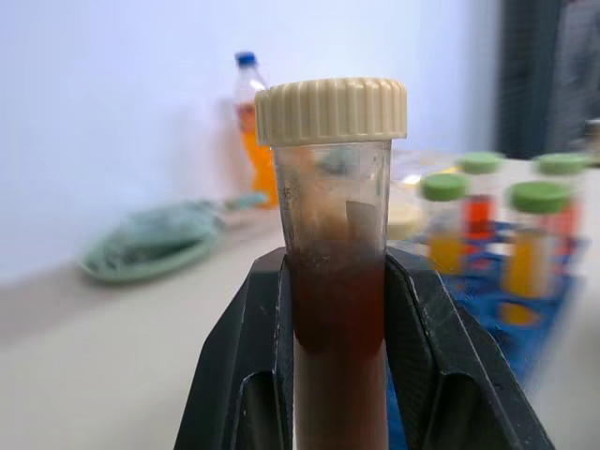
Does moving the cream cap at column 334, row 110 a short way to the left in the image take it farther from the green cap at column 441, row 187? Answer: Yes.
If a photographer sorted just the cream cap at column 334, row 110 and the green cap at column 441, row 187 into near and far layers, would the green cap at column 441, row 187 go in the background or the foreground? Answer: The background.
If the green cap at column 441, row 187 were moved slightly leftward in the frame, would it get farther from the cream cap at column 334, row 110 in the image? Answer: No.
